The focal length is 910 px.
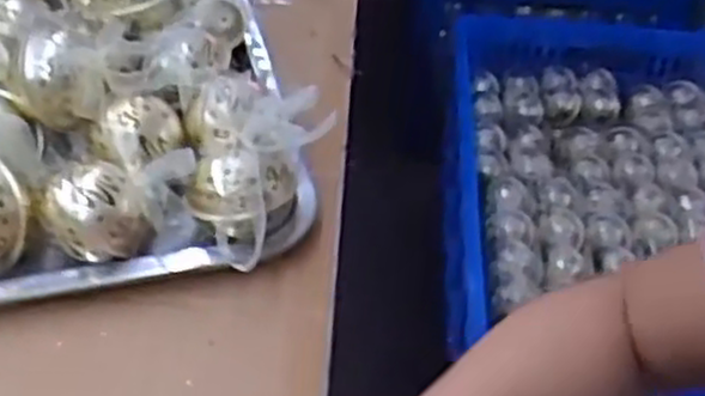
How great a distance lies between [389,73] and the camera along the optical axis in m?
1.76

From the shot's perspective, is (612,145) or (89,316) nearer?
(89,316)

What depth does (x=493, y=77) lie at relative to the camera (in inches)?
55.68

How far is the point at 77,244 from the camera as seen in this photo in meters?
0.45

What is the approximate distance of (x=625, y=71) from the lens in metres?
1.48

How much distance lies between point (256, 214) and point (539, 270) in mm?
710

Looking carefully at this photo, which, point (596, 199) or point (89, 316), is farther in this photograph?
point (596, 199)

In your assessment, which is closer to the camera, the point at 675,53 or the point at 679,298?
the point at 679,298

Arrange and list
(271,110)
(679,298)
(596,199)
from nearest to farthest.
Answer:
(679,298) → (271,110) → (596,199)

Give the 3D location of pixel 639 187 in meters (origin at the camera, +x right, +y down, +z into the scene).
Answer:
(0.396, -0.016, 1.262)

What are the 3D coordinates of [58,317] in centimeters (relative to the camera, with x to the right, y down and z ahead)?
(-14.8, 6.0, 45.5)

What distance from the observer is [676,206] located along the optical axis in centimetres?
122.9

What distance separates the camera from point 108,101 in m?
0.49

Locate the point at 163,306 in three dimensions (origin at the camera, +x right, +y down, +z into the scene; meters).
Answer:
(-0.096, 0.055, 0.462)

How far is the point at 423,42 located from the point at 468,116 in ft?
1.36

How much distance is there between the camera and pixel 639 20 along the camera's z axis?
158.6 cm

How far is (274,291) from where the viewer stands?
47.8cm

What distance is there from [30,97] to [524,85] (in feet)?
3.42

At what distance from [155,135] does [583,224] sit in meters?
0.82

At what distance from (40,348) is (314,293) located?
139 millimetres

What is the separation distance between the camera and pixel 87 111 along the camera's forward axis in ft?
1.61

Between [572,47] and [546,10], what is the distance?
0.13 m

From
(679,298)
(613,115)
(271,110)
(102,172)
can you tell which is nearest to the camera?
(679,298)
